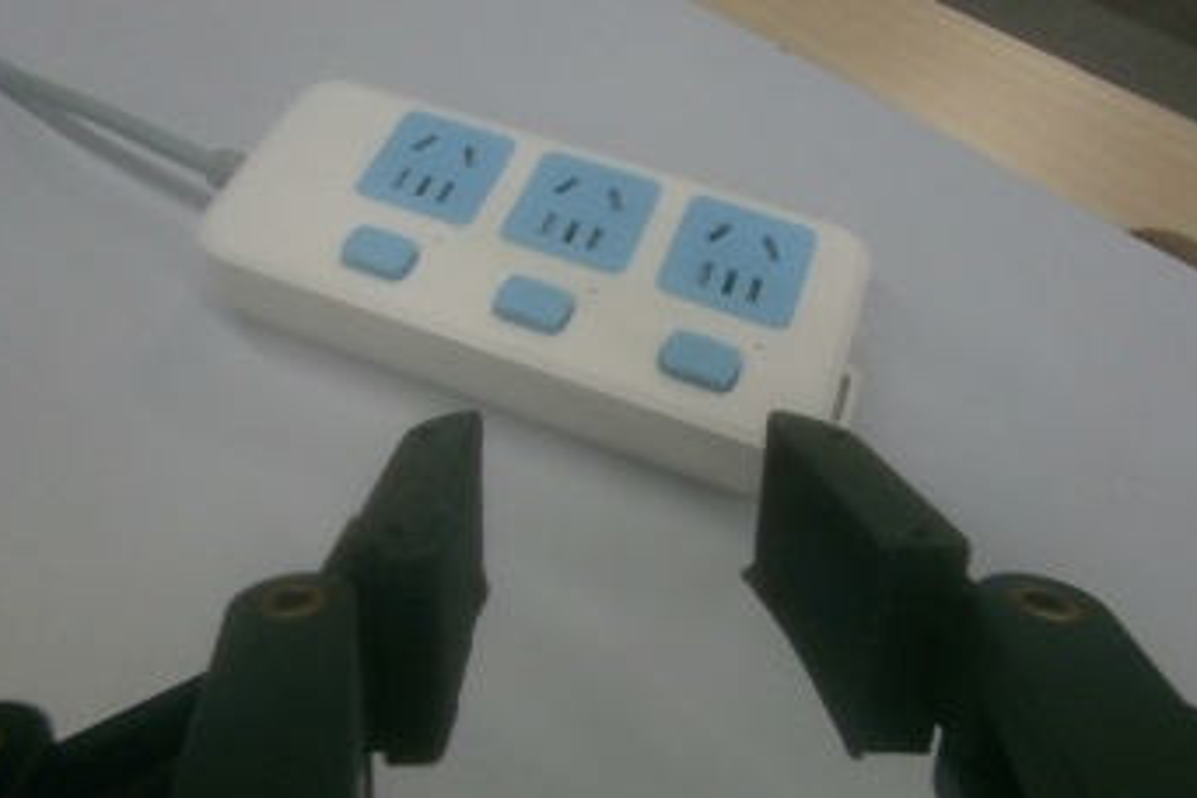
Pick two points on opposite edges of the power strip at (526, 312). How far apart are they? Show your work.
Real size ≈ 7.3 cm
Edge pixels: (497, 400), (580, 151)
Apparent size = √((580 - 497)² + (400 - 151)²) = 262 px
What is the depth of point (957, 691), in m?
0.07
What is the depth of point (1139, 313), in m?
0.23
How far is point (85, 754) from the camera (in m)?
0.06
